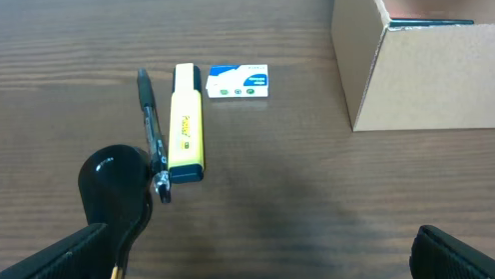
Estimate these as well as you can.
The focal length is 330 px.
The yellow highlighter at (185, 128) is approximately 1.0 inches in width.
